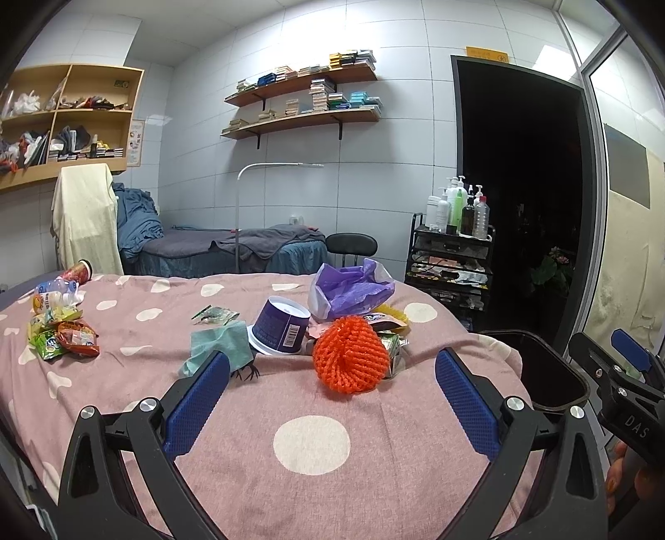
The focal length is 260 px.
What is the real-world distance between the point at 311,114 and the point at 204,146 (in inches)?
50.61

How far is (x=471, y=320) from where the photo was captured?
3.084 feet

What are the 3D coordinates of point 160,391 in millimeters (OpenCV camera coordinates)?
(-210, 137, 235)

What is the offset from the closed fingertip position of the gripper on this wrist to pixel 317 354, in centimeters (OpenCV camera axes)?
(-1.7, 4.8, 13.9)

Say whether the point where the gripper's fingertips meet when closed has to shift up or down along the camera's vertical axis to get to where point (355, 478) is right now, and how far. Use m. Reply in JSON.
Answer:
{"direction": "down", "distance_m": 0.119}

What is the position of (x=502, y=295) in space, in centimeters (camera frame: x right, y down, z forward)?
(209.5, 20.8, 265.5)

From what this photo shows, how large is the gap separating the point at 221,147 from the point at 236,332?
2.193 metres

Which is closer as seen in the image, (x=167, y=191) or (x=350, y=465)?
(x=350, y=465)

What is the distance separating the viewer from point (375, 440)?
18.5 centimetres

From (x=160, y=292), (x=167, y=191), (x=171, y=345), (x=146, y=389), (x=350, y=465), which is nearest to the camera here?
(x=350, y=465)

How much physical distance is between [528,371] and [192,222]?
8.886 ft

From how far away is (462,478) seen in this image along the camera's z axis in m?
0.132

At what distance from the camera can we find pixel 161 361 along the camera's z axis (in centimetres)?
29.2

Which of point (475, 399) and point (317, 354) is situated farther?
point (317, 354)

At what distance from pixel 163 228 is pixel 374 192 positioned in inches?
96.07

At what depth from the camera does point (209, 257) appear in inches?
45.48

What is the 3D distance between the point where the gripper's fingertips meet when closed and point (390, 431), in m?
0.125

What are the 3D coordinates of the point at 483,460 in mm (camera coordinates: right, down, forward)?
(125, 152, 144)

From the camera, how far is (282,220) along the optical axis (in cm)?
179.5

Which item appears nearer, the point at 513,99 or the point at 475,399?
the point at 475,399

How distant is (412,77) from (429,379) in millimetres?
1693

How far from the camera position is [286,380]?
11.08 inches

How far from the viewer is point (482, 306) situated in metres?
0.803

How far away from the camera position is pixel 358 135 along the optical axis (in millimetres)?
1423

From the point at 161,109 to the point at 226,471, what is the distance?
11.798ft

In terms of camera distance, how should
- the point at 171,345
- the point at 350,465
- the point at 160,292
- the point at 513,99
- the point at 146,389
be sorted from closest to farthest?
the point at 350,465
the point at 146,389
the point at 171,345
the point at 160,292
the point at 513,99

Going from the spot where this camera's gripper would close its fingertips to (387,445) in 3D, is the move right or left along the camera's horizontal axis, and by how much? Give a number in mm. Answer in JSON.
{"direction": "right", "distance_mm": 46}
